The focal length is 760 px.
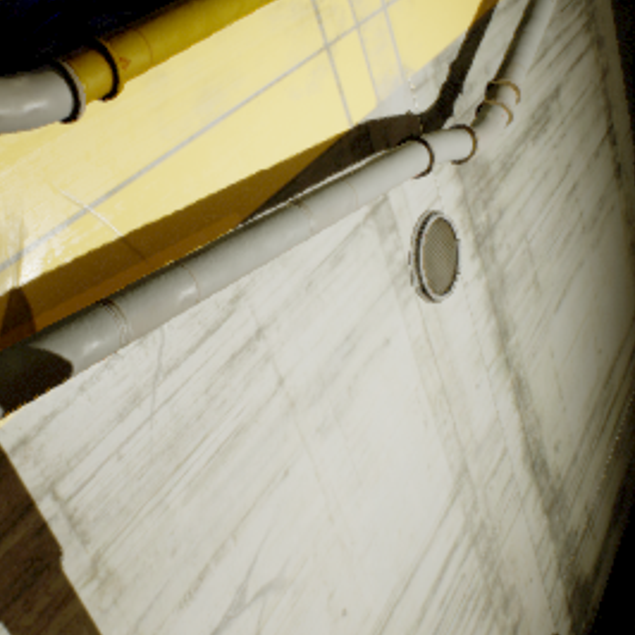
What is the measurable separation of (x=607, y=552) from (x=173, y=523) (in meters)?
8.72

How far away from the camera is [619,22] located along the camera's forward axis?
11282 mm

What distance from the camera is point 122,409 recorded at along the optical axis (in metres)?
4.17

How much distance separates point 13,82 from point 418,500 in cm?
516

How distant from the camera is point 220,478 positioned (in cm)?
486

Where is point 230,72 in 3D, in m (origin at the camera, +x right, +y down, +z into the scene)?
(-0.56, -1.56, 4.67)

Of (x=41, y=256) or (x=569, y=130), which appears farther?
(x=569, y=130)

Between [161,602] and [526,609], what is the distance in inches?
229

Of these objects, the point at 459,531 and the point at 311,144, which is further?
the point at 459,531

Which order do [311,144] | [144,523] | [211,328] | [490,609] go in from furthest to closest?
[490,609], [311,144], [211,328], [144,523]

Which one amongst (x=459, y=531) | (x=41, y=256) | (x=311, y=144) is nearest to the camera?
(x=41, y=256)

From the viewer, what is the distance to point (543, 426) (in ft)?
30.7

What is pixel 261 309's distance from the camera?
16.6 feet

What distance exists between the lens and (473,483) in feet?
25.9

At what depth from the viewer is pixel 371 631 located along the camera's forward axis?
254 inches

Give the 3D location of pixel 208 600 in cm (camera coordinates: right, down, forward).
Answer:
(-69, 171, 485)

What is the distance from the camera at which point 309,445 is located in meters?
5.61

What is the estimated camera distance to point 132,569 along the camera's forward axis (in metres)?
4.32

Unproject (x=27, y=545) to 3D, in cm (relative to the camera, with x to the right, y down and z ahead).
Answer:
(-143, 110, 374)

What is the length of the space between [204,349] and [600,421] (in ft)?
26.1

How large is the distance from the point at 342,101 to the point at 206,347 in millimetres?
2258

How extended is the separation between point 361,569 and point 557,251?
4967 mm
